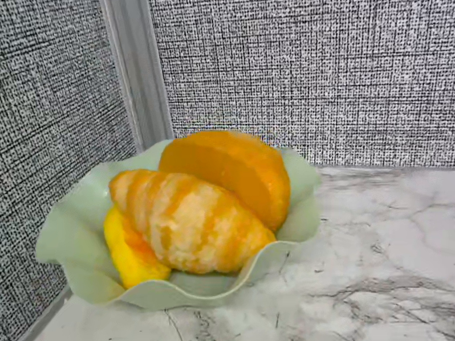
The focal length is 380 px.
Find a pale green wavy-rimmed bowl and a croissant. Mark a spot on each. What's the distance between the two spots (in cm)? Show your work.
Pale green wavy-rimmed bowl: pixel (70, 245), depth ≈ 26.8 cm
Croissant: pixel (203, 235), depth ≈ 26.0 cm
Offset in the image plane ≈ 9.5 cm
Depth offset = 26.8 - 26.0 = 0.8 cm
Distance = sqrt(offset in the image plane^2 + depth offset^2) = sqrt(9.5^2 + 0.8^2) = 9.5 cm
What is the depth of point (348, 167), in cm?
44.5
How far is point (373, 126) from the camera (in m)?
0.493
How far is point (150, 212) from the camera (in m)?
0.270
